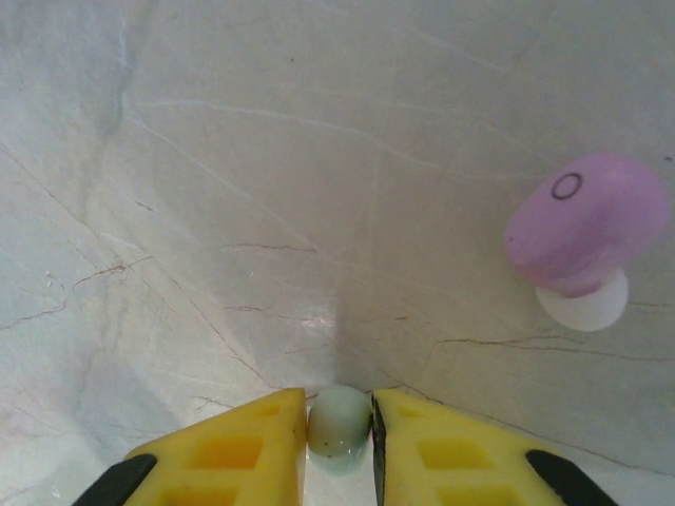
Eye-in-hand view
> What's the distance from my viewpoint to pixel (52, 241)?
4.9 inches.
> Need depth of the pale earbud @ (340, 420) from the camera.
3.4 inches.
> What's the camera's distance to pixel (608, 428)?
3.1 inches.
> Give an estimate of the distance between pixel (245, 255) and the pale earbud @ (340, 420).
1.7 inches.
